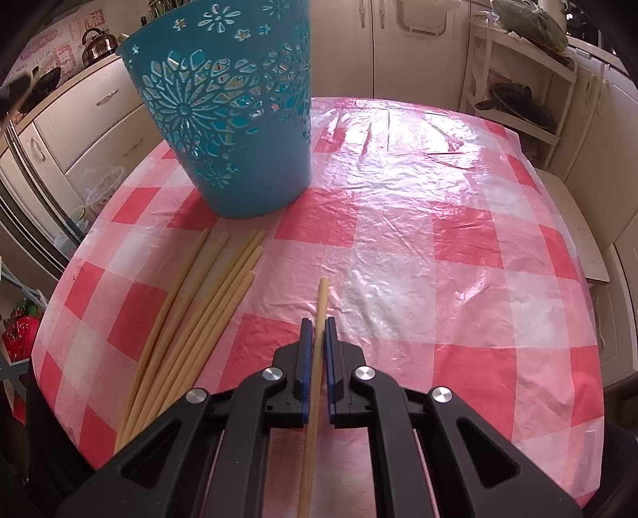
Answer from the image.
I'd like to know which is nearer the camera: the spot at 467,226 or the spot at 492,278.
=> spot at 492,278
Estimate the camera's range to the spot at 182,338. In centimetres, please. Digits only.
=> 12.9
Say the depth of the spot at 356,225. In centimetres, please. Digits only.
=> 16.8
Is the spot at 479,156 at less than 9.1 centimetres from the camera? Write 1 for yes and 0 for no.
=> 0
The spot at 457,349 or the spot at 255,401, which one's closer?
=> spot at 255,401
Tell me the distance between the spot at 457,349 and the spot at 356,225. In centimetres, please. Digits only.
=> 10.5
